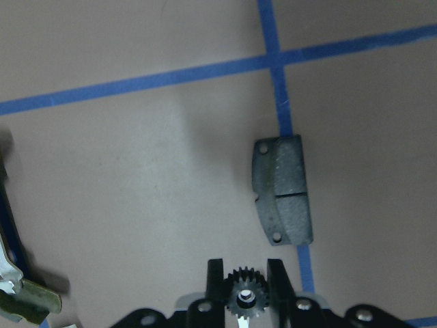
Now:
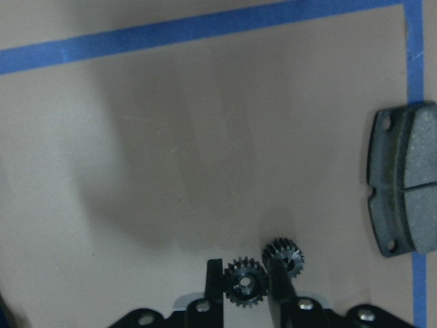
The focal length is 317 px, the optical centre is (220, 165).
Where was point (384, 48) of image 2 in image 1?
[258, 98]
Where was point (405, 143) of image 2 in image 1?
[273, 164]
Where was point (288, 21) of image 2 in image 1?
[187, 83]
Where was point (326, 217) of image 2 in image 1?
[224, 212]
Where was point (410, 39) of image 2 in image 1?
[277, 92]
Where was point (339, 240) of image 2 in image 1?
[236, 230]
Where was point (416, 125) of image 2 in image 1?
[280, 152]
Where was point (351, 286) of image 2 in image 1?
[248, 265]
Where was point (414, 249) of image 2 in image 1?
[289, 240]
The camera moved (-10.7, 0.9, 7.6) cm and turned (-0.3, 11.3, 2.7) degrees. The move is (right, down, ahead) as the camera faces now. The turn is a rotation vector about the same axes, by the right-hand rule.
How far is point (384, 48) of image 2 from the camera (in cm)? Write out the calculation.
In image 1: (258, 98)
Lens distortion: small
With the camera's turn undone = (258, 98) rotated by (0.3, -11.3, -2.7) degrees = (192, 96)
Parallax in x = 192 - 384 = -192 px
Pixels from centre = 192 - 220 = -28 px
Depth = (focal length · move right - pixels from centre · move ahead) / parallax = (317 · (-10.7) - (-28) · 7.6) / (-192) = (-3391.9 - (-212.8)) / (-192) = -3179.1 / (-192) = 16.6 cm
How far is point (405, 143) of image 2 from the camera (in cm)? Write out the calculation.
In image 1: (273, 164)
Lens distortion: small
With the camera's turn undone = (273, 164) rotated by (0.3, -11.3, -2.7) degrees = (210, 161)
Parallax in x = 210 - 405 = -195 px
Pixels from centre = 210 - 220 = -10 px
Depth = (focal length · move right - pixels from centre · move ahead) / parallax = (317 · (-10.7) - (-10) · 7.6) / (-195) = (-3391.9 - (-76)) / (-195) = -3315.9 / (-195) = 17.0 cm
